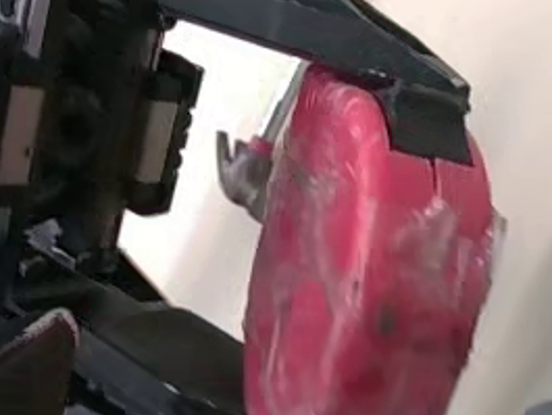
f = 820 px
How far off is pixel (325, 103) from whoever took this picture (m)? Roughly is fine.
0.12 meters

Find the real distance, not the image one, between pixel (325, 103) and pixel (263, 326). Answer in m. Roughly is fine.
0.04 meters

which one closer to camera, pixel (328, 153) or pixel (178, 69)?
pixel (328, 153)

Compute the norm of the vector from pixel (328, 153) to pixel (178, 69). Answer in m. Roughly is fine.
0.07 meters

From where this photo was taken, how far away is pixel (311, 172) (m)? Roughly is fine.
0.12 meters

